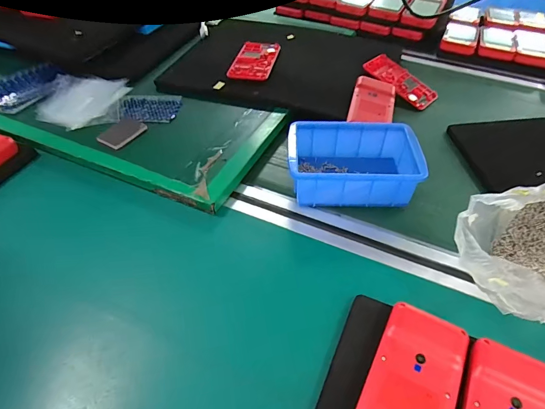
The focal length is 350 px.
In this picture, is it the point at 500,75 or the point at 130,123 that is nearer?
the point at 130,123

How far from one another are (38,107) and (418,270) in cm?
53.2

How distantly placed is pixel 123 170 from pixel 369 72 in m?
0.393

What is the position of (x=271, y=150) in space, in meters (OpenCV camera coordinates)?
(0.001, -0.072, 0.464)

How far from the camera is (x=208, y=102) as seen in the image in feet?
1.673

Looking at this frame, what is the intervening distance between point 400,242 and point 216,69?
1.234ft

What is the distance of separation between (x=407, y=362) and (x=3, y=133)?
52.6cm

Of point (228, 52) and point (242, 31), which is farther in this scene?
point (242, 31)

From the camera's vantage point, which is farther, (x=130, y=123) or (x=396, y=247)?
(x=130, y=123)

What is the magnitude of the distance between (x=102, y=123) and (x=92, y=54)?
181mm

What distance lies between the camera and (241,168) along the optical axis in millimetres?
433

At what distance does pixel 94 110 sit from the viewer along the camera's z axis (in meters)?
0.502

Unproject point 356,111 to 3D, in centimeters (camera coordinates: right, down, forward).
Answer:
(11.9, -13.0, 48.2)

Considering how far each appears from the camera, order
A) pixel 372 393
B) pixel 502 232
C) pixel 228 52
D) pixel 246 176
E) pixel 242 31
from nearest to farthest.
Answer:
1. pixel 372 393
2. pixel 502 232
3. pixel 246 176
4. pixel 228 52
5. pixel 242 31

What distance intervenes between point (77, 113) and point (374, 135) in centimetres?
39.7

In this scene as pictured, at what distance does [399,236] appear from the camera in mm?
375

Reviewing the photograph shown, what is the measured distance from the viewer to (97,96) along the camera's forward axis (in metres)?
0.525

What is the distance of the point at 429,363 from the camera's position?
0.254 meters

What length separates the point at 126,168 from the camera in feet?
1.406

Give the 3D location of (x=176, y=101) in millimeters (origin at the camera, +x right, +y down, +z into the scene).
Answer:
(-135, -147, 514)

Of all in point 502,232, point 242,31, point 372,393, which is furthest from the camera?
point 242,31

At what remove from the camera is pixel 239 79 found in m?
0.533

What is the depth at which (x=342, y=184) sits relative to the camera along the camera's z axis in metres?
0.369
